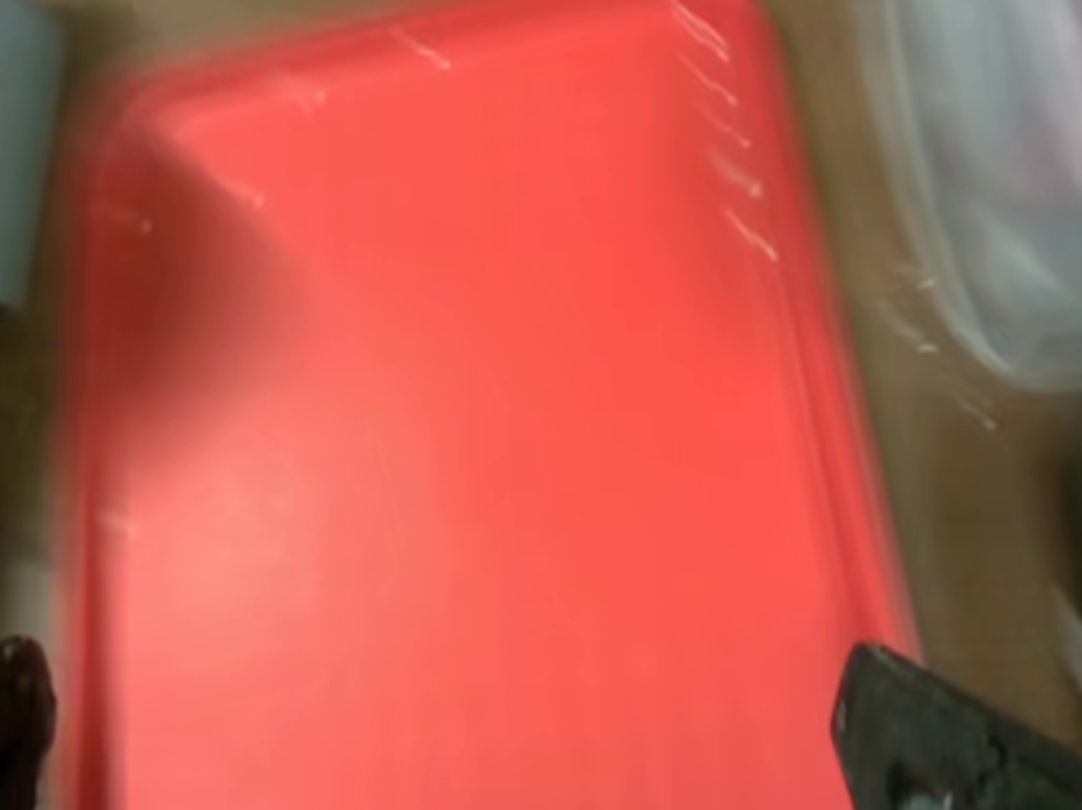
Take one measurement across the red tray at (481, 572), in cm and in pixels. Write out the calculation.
Real size ≈ 31.8 cm
Edges: (71, 392), (854, 392)
Apparent size = 854 - 71 = 783 px
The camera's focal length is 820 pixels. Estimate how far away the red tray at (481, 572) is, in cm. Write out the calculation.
Distance from the camera = focal length × real size / apparent size = 820 × 31.8 / 783 = 33.3 cm
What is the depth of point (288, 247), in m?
0.36
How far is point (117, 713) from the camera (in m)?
0.32
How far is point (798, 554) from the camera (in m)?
0.28
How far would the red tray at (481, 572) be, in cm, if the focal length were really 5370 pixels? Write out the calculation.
Distance from the camera = focal length × real size / apparent size = 5370 × 31.8 / 783 = 218.1 cm
